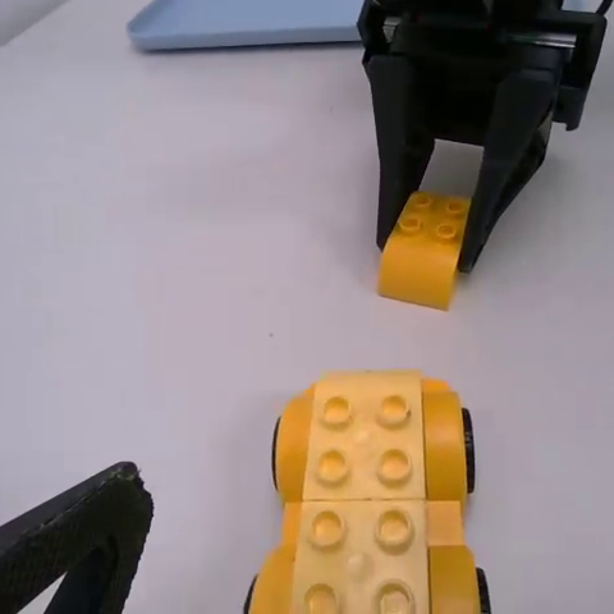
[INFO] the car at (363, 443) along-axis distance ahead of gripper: 0.037 metres
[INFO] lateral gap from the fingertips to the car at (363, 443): 0.005 metres to the left
